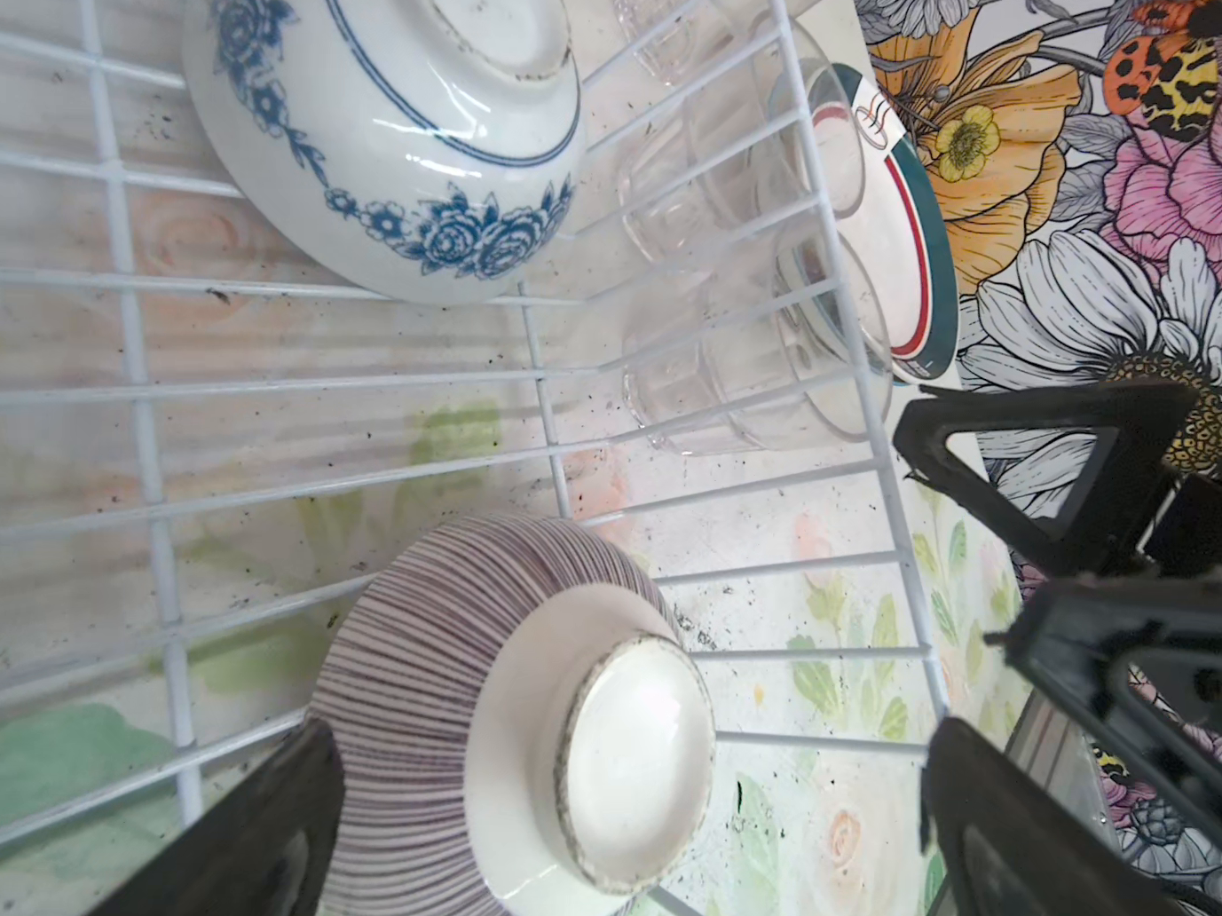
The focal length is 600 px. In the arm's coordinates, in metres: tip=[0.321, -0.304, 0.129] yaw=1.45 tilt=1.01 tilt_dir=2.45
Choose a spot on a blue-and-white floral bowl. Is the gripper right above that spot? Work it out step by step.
Blue-and-white floral bowl: at (384, 88)
Going straight down, the gripper lands at: (493, 731)
Error right in the picture ≈ -0.040 m
Error up in the picture ≈ 0.133 m
Picture right, in the arm's axes = (cos(yaw), sin(yaw)) = (cos(1.45), sin(1.45)) = (0.121, 0.993)
Picture up, in the arm's axes = (-sin(yaw), cos(yaw)) = (-0.993, 0.121)
Move = error right × picture right + error up × picture up = -0.040 × (0.121, 0.993) + 0.133 × (-0.993, 0.121) = (-0.137, -0.024) m
New position = tip + move = (0.321, -0.304) + (-0.137, -0.024) = (0.184, -0.328) m
Length of the move = √((-0.137)² + (-0.024)²) = 0.139 m
Lined up (within 0.02 m)? 0.139 ≥ 0.02, so no
